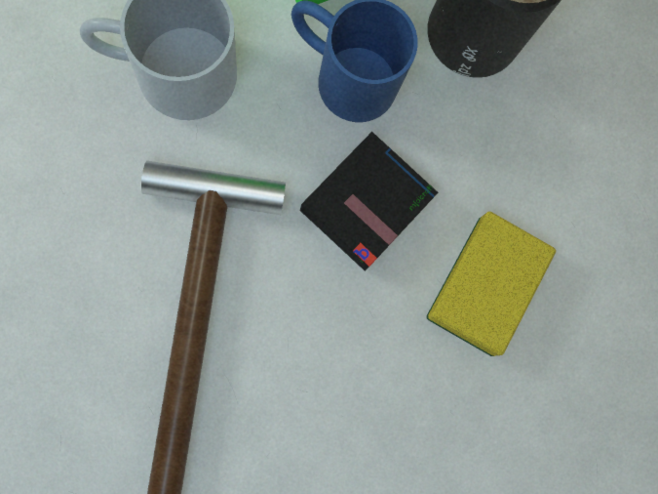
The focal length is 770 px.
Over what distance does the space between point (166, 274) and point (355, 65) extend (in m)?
0.233

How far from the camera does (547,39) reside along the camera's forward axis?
0.669 meters

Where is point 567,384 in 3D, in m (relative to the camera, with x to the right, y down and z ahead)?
(0.193, 0.111, 0.619)

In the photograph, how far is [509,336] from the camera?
1.952 ft

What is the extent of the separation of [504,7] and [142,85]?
0.272 metres

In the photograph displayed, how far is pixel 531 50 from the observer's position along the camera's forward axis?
0.666 meters

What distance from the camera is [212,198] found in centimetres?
59.2

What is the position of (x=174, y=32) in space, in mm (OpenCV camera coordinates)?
(-127, -176, 634)

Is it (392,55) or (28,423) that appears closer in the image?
(28,423)

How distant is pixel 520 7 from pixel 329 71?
144mm

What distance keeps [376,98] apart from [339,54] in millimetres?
79

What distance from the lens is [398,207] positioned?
0.604 m

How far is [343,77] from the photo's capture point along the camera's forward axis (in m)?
0.565

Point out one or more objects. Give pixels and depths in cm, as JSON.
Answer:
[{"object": "hammer", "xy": [192, 318], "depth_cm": 57.4}, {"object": "mug", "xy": [174, 45], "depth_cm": 63.2}, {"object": "sponge", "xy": [491, 284], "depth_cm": 60.1}]

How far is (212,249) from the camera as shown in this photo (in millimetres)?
587

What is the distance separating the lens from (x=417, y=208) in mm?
606
